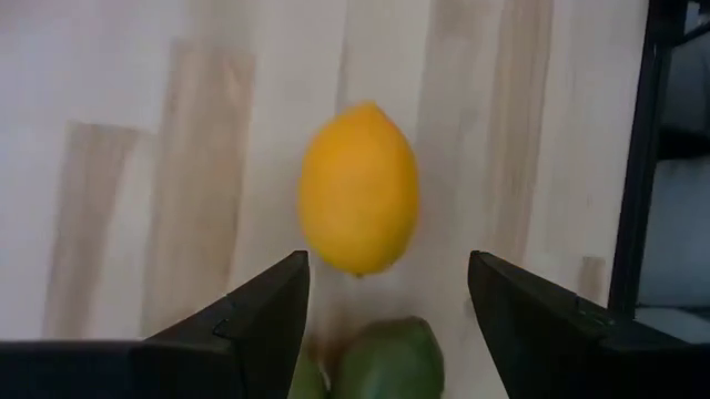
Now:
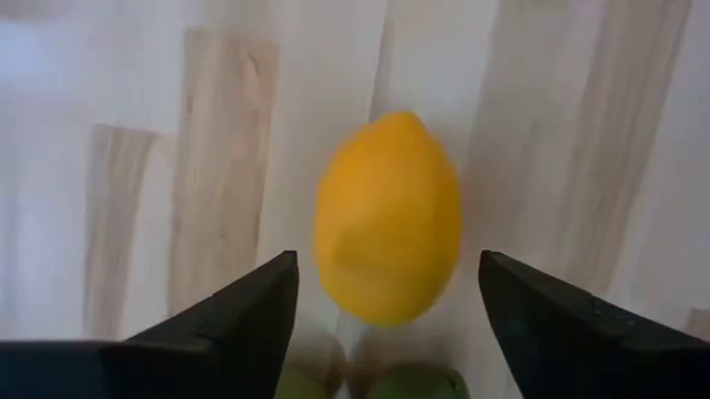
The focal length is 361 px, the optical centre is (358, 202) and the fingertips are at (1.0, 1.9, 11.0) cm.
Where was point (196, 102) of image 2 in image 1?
[179, 103]
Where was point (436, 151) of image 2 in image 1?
[397, 134]
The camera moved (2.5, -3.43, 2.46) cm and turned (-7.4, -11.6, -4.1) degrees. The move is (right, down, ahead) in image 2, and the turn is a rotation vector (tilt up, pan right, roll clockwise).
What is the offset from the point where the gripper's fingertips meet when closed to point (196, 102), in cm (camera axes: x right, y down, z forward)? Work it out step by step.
Match in image 1: (179, 103)
Lens distortion: small
With the camera's turn undone = (179, 103) rotated by (7.4, 11.6, 4.1) degrees = (266, 50)
Parallax in x = 266 - 196 = 70 px
Pixels from centre = 266 - 358 = -92 px
Depth = (focal length * move right - pixels from centre * move ahead) / parallax = (361 * 2.5 - (-92) * 2.46) / 70 = (902.5 - (-226.32)) / 70 = 1128.82 / 70 = 16.1 cm
Right of the camera = (x - centre x) * depth / focal length = (196 - 358) * 16.1 / 361 = -7.2 cm
Down from the camera = (y - centre y) * depth / focal length = (102 - 202) * 16.1 / 361 = -4.5 cm
Offset = (right, down, depth) - fingertips = (-7.2, -4.5, 16.1) - (1.0, 1.9, 11.0) = (-8.2, -6.4, 5.1) cm
Between the fingers? no
